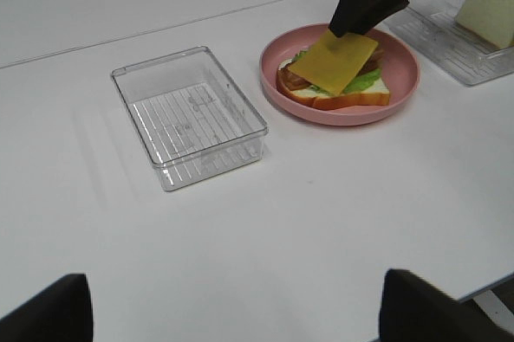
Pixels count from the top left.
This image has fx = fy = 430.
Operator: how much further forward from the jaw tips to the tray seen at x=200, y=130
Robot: Close to 16.8 in.
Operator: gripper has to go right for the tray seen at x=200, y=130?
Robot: No
